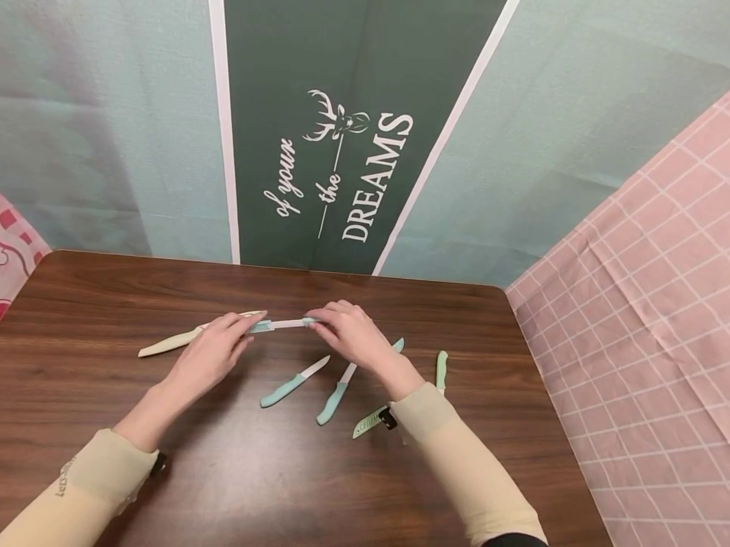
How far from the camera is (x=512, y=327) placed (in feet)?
2.69

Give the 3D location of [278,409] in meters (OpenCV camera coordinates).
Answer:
(-0.143, 0.249, 0.568)

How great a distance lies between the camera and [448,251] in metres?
0.76

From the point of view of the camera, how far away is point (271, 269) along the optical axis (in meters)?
0.76

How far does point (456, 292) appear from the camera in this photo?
0.84 meters

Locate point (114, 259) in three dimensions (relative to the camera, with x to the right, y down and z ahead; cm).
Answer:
(-50.1, -3.1, 67.3)

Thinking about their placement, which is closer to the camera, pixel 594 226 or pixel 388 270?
pixel 594 226

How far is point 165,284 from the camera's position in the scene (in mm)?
655

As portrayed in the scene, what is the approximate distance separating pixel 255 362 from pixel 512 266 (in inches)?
23.64

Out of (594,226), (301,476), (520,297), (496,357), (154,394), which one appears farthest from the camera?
(520,297)

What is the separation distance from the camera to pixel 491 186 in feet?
2.05

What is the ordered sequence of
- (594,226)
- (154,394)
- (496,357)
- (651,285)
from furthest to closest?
(496,357) → (594,226) → (651,285) → (154,394)

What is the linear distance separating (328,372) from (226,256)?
0.33 m

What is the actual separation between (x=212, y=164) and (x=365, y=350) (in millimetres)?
387

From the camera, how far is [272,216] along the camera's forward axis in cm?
62.6

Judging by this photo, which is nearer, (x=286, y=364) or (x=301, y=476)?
(x=301, y=476)

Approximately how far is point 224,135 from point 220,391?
0.44 metres

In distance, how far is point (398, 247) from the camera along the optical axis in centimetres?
74.1

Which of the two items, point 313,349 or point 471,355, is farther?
point 471,355

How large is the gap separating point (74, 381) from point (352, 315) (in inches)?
17.56

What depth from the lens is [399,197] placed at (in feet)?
2.04

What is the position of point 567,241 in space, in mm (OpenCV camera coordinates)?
(403, -70, 725)

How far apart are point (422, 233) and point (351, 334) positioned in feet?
1.06
